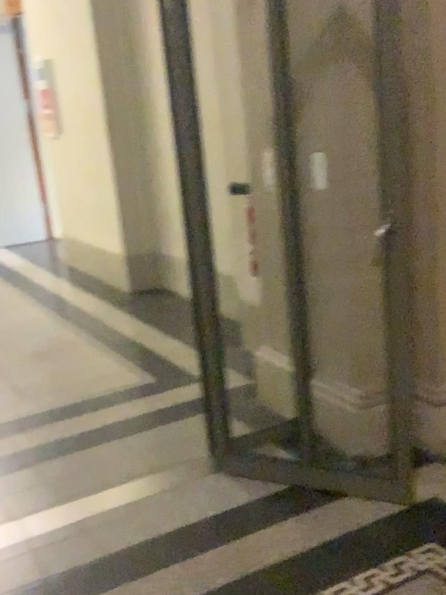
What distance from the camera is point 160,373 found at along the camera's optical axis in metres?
4.55

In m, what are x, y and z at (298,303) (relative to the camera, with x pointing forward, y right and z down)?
(3.57, 0.33, 0.03)

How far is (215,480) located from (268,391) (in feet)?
2.11

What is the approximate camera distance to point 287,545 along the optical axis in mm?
2754

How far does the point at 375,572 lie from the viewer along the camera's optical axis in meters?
2.56

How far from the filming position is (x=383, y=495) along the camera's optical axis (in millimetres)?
3016

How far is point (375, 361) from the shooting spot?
324 centimetres

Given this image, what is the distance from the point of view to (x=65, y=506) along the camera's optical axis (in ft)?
10.4

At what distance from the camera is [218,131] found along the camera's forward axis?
473 centimetres

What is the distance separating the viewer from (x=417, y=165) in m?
3.06

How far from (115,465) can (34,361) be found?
1577mm

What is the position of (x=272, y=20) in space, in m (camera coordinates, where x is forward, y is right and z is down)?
(3.16, 0.19, -1.05)

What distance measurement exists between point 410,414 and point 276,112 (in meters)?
1.35

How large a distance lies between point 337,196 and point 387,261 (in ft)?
1.27

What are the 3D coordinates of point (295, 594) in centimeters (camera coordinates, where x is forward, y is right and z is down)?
(249, 22, 90)

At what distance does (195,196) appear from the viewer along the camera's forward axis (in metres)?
3.03
